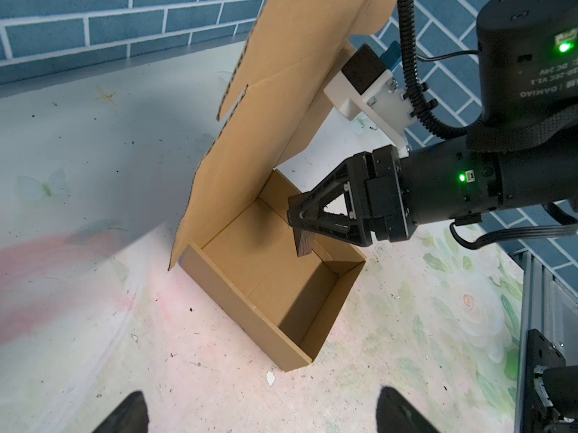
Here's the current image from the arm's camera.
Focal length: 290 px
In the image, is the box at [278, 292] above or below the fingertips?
above

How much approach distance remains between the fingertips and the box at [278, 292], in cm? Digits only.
20.5

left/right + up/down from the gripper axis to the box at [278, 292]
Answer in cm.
right 1.9, then down 12.4

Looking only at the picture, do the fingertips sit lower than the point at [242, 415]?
no

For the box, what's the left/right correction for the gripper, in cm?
right 1.9

